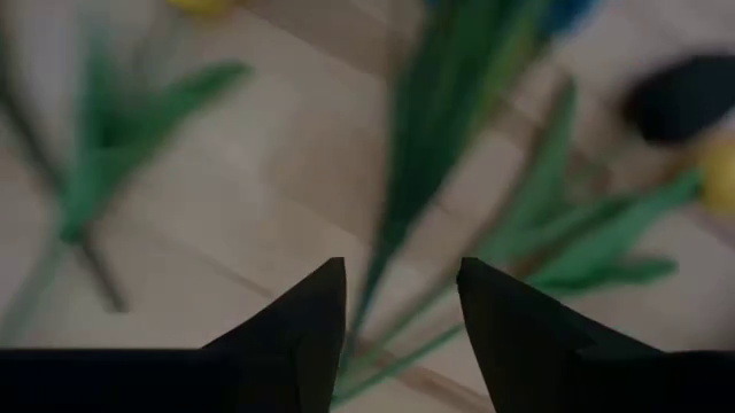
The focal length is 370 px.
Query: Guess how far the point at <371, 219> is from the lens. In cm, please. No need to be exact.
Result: 18 cm
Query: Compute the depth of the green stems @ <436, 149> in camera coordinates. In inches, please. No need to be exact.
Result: 7 in
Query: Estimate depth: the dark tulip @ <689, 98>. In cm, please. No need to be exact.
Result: 17 cm
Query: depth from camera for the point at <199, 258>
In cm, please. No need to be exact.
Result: 18 cm
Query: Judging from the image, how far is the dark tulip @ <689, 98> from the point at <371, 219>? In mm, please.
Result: 156 mm
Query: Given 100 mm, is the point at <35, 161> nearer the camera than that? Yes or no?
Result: no
